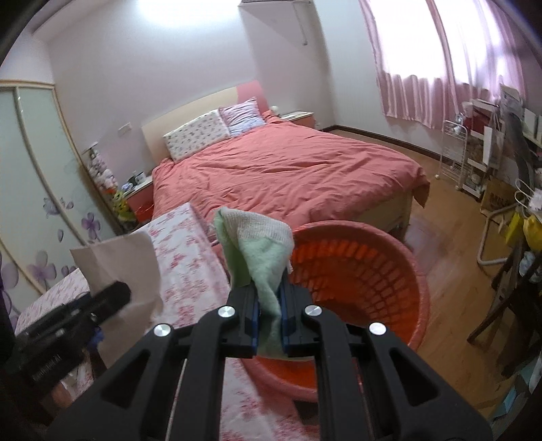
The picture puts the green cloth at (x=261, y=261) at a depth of 102 mm.
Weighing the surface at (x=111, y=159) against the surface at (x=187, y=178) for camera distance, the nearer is the surface at (x=187, y=178).
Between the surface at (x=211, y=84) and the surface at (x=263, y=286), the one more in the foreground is the surface at (x=263, y=286).
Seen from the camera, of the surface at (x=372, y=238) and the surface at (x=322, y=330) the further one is the surface at (x=372, y=238).
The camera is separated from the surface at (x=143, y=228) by 514 mm.
